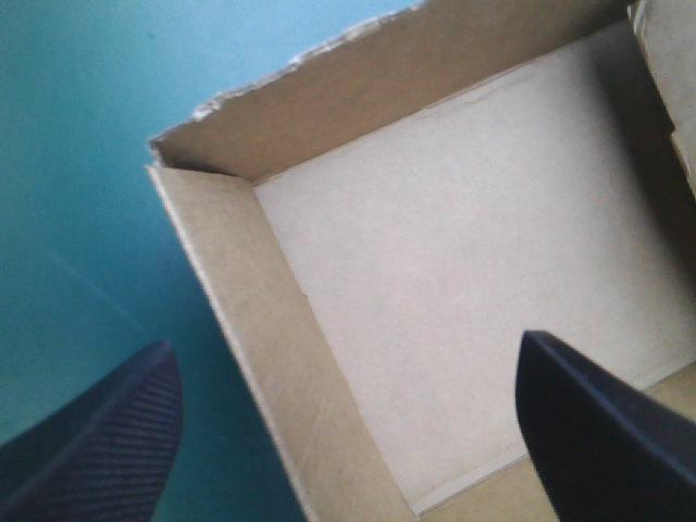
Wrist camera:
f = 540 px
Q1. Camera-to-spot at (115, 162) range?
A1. around 25.0 cm

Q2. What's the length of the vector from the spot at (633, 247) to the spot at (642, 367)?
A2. around 6.1 cm

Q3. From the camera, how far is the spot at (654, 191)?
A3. around 28.2 cm

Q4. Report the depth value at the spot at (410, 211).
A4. around 26.5 cm

